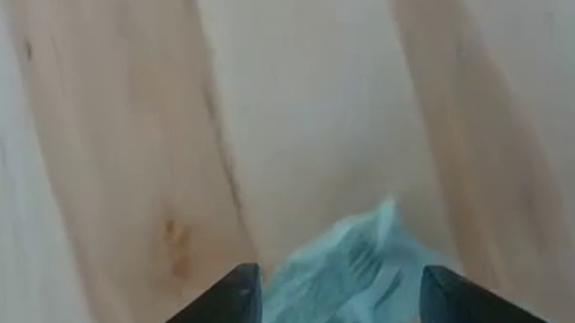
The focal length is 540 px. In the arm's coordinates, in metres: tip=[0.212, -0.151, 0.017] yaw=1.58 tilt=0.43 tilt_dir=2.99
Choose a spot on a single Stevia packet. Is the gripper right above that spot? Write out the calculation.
Single Stevia packet: pixel (331, 315)
Spot straight below the gripper: (337, 284)
Offset right in the picture ≈ -0.001 m
Offset up in the picture ≈ -0.006 m
Picture right, in the arm's axes = (cos(yaw), sin(yaw)) = (cos(1.58), sin(1.58)) = (-0.009, 1.000)
Picture up, in the arm's axes = (-sin(yaw), cos(yaw)) = (-1.000, -0.009)
Move = offset right × picture right + offset up × picture up = -0.001 × (-0.009, 1.000) + (-0.006) × (-1.000, -0.009) = (0.006, -0.001) m
Goal = tip + move = (0.212, -0.151) + (0.006, -0.001) = (0.218, -0.152) m
Distance to move = √(0.006² + (-0.001)²) = 0.006 m
Lined up (within 0.02 m)? 0.006 < 0.02, so yes
